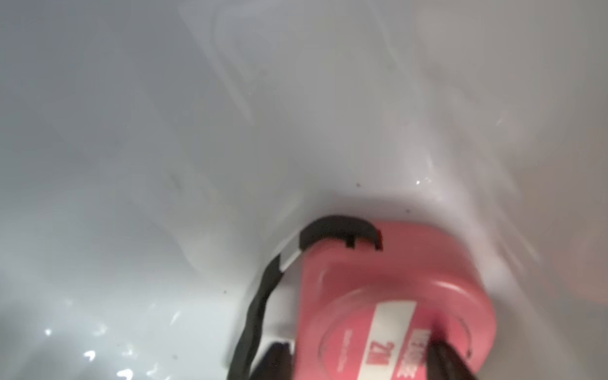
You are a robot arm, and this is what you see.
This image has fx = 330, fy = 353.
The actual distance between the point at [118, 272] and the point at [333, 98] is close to 8.2 centimeters.
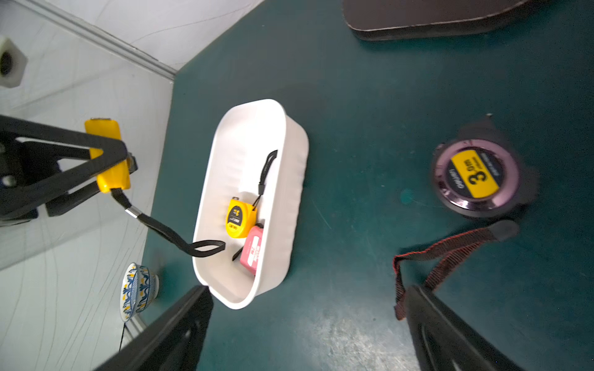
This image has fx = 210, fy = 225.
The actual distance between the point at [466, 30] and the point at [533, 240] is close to 18.4 centimeters.
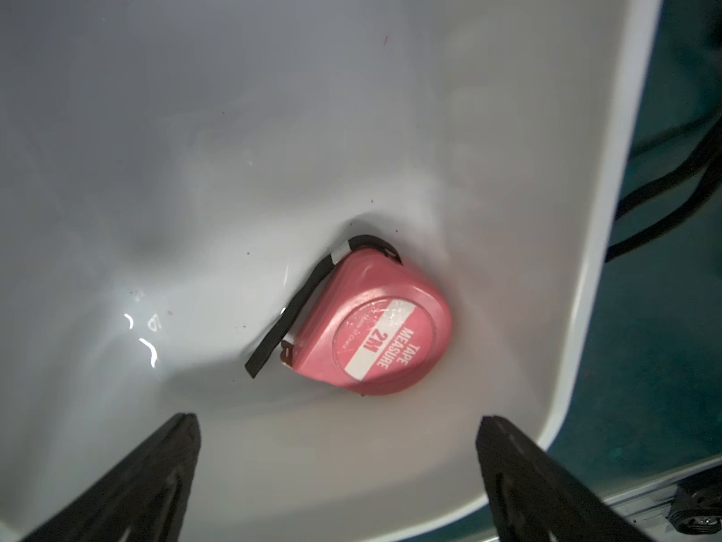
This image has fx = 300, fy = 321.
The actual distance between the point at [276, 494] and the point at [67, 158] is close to 13.9 centimeters.
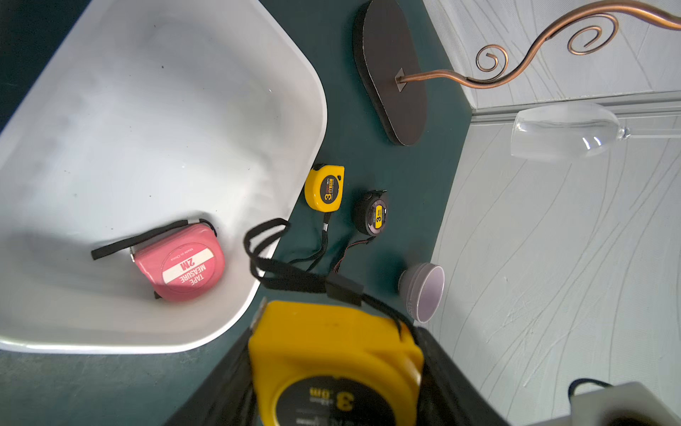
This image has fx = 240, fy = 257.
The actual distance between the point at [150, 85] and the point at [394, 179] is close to 34.9 centimeters.
